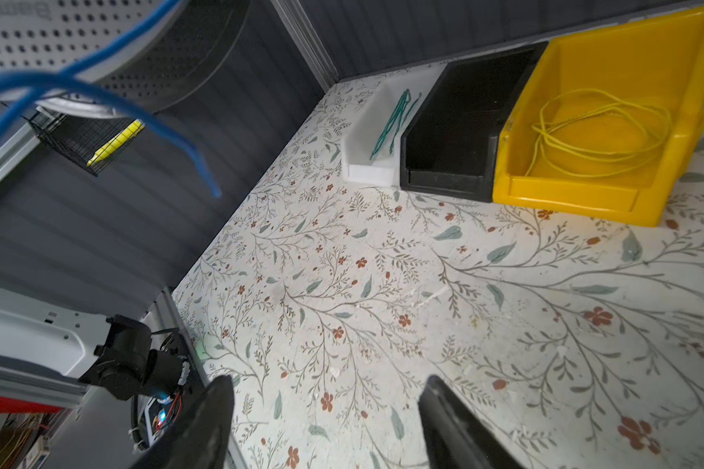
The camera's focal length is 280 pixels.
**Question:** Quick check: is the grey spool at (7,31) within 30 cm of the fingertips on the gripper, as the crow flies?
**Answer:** Yes.

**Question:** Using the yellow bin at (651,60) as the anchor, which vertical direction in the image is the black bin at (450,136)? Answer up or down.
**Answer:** Down.

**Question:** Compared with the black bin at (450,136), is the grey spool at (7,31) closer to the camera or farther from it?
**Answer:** Closer.

